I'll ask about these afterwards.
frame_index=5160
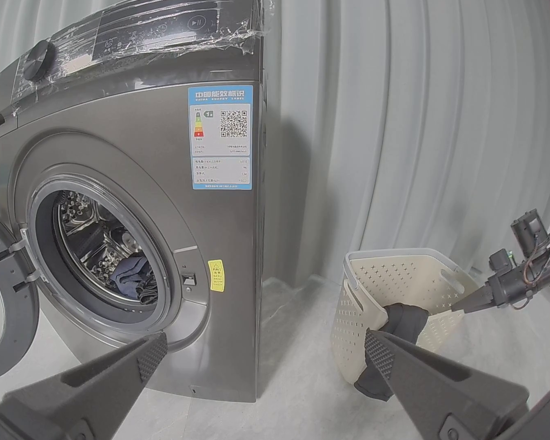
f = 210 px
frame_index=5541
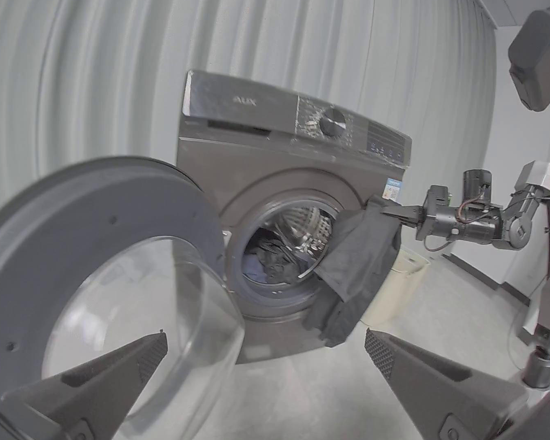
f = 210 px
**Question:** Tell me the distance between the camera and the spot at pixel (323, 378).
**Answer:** ~0.657 m

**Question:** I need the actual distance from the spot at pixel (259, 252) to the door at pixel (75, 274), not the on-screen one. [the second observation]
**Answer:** ~0.646 m

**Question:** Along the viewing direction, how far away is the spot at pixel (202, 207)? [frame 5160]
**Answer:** ~0.238 m

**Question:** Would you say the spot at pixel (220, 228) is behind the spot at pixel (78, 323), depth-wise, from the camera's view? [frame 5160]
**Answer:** no

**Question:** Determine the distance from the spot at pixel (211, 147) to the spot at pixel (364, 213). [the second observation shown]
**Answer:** ~0.308 m

